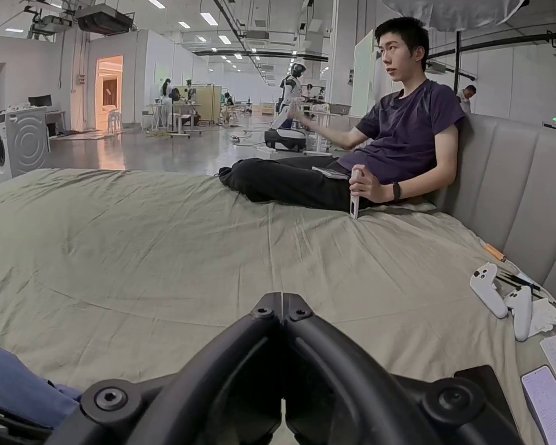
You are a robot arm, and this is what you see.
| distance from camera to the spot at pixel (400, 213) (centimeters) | 72.9 |
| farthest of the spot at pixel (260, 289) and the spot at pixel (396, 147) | spot at pixel (396, 147) |
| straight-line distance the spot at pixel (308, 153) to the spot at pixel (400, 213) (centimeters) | 335.8 |
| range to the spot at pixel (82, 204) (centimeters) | 63.4 |
